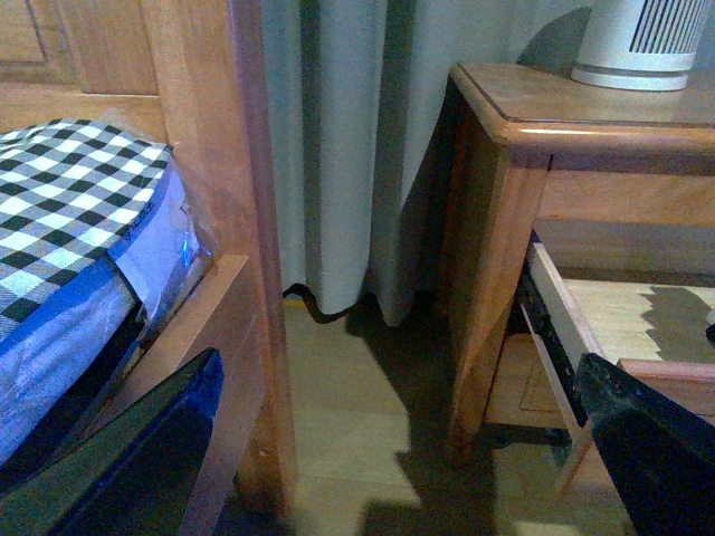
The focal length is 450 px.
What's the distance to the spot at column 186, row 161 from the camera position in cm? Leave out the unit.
32

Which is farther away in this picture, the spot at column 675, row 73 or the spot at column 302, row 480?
spot at column 302, row 480

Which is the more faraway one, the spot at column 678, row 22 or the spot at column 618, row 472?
spot at column 678, row 22

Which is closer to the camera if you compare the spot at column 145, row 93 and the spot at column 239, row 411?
spot at column 145, row 93

